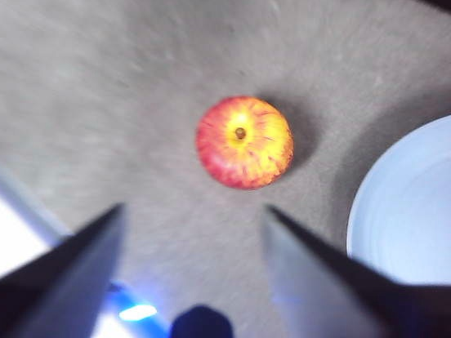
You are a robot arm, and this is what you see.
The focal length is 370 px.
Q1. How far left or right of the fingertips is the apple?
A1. 3.4 centimeters to the right or so.

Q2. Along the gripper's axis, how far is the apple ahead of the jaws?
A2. It's 12.8 centimeters.

